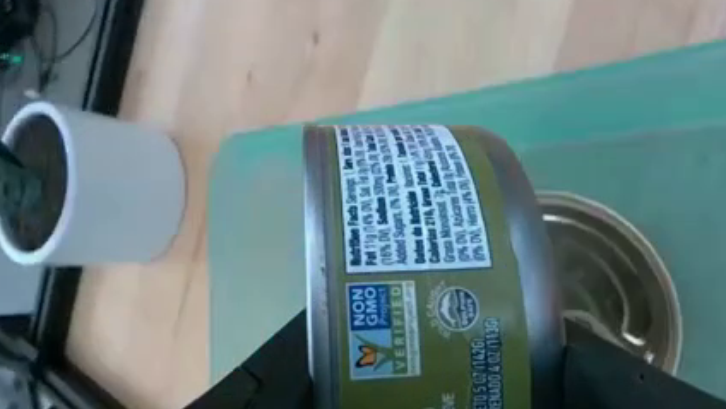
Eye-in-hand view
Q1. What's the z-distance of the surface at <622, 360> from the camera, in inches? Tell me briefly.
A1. Seen from the camera, the surface at <622, 360> lies at a depth of 3in.

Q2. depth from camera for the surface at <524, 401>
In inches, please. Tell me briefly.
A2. The z-distance from the camera to the surface at <524, 401> is 3in.

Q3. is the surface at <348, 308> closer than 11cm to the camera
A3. Yep

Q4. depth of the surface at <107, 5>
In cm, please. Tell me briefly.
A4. The camera is separated from the surface at <107, 5> by 39cm.

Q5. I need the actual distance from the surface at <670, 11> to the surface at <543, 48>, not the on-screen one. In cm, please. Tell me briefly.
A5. The segment joining the surface at <670, 11> and the surface at <543, 48> has a length of 5cm.

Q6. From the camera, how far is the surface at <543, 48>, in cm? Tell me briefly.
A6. Looking through the camera, the surface at <543, 48> is about 24cm away.

